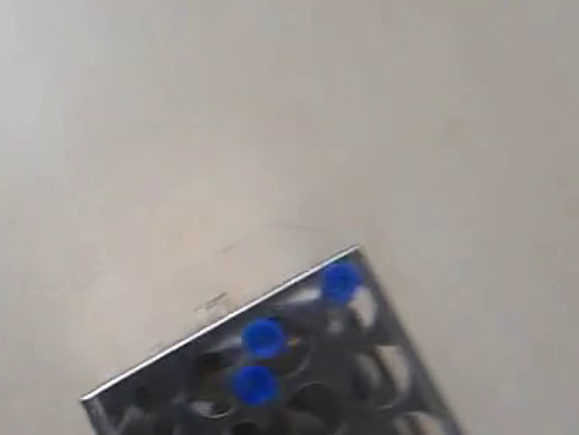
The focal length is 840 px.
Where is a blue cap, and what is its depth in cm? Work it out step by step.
Position in the image: (252, 382)
Edge pixels: (232, 385), (276, 385)
Size in the image = 276 - 232 = 44 px
Physical size ~ 1.6 cm
Distance = focal length * physical size / size in the image = 840 * 1.6 / 44 = 30.5 cm
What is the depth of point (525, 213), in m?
0.401
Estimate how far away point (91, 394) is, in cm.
28.6
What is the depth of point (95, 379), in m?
0.371
